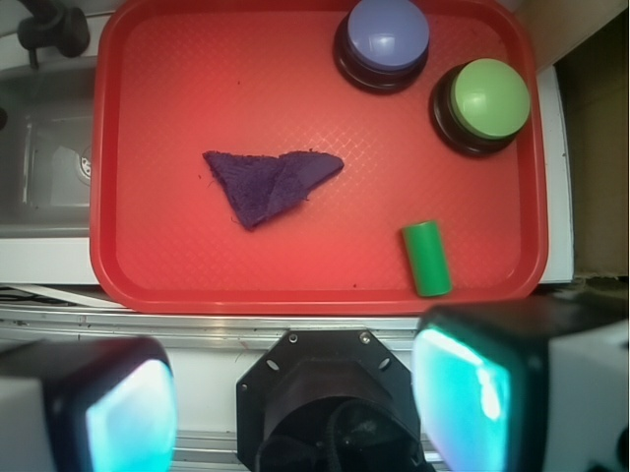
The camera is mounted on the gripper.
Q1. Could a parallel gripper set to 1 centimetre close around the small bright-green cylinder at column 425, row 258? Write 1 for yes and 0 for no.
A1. 0

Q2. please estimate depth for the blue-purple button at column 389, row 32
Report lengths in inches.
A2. Close to 10.3 inches.

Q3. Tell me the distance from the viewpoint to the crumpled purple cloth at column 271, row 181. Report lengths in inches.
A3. Close to 10.6 inches.

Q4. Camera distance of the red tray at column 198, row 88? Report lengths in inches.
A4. It's roughly 11.5 inches from the lens.

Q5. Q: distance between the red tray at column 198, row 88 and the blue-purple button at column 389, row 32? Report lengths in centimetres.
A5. About 17.4 centimetres, straight-line.

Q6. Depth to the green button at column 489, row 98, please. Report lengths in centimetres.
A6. That's 25.8 centimetres.

